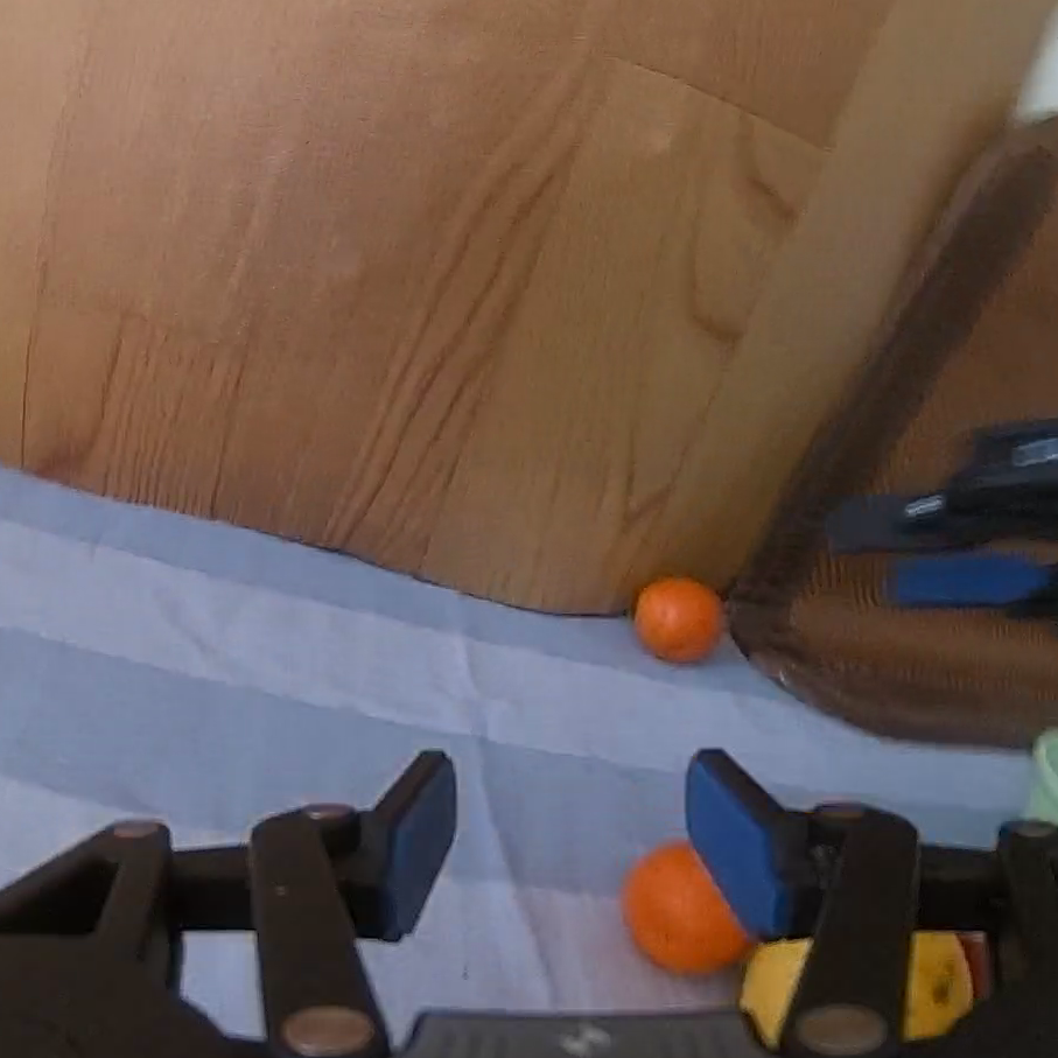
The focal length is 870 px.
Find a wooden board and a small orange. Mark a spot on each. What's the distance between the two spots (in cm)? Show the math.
Wooden board: at (272, 176), depth ≈ 26.7 cm
Small orange: at (680, 619), depth ≈ 37.5 cm
Gap in the image plane ≈ 21.9 cm
Depth gap = 37.5 - 26.7 = 10.8 cm
Distance = √(gap in the image plane² + depth gap²) = √(21.9² + 10.8²) = 24.4 cm
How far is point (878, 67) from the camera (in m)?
0.285
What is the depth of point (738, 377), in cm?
34.8
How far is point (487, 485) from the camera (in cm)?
34.7
